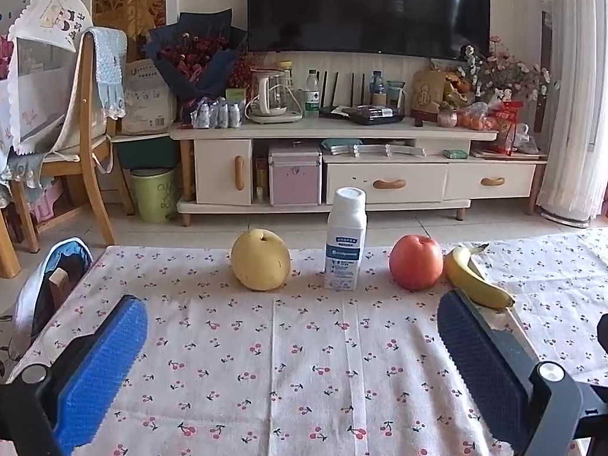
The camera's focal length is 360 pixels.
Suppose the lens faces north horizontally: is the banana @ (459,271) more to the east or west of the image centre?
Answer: east
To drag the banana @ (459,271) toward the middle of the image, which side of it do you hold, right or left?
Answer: left
